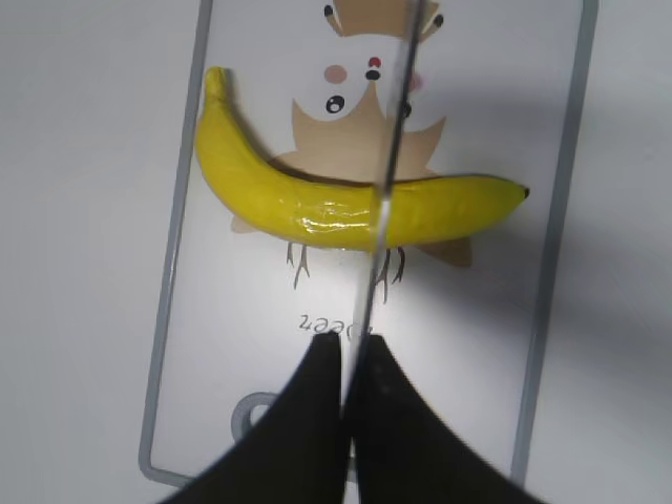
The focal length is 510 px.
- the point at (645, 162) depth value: 29 cm
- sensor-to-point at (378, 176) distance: 30 cm
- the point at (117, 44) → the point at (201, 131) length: 10 cm
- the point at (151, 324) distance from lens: 32 cm
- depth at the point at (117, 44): 33 cm
